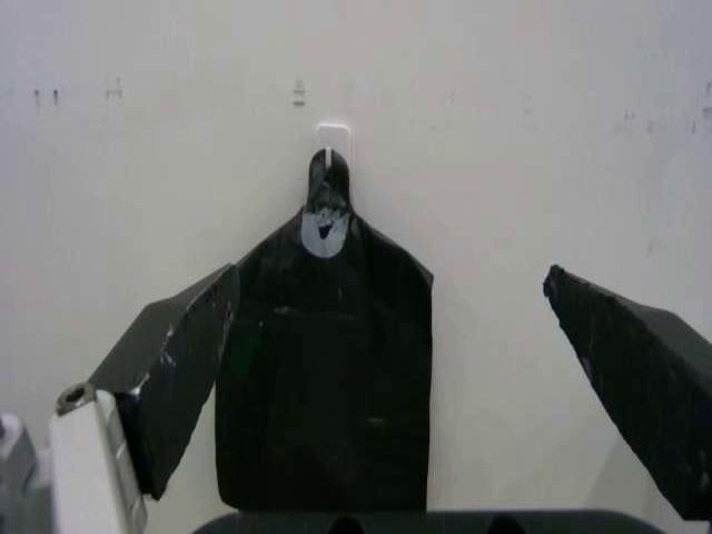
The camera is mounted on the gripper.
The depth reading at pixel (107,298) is 0.58m.
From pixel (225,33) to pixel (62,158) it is 0.30m.
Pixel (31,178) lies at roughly 0.56m from the camera.
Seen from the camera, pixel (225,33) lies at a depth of 0.51m.
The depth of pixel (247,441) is 0.54m.
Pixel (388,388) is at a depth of 0.50m.
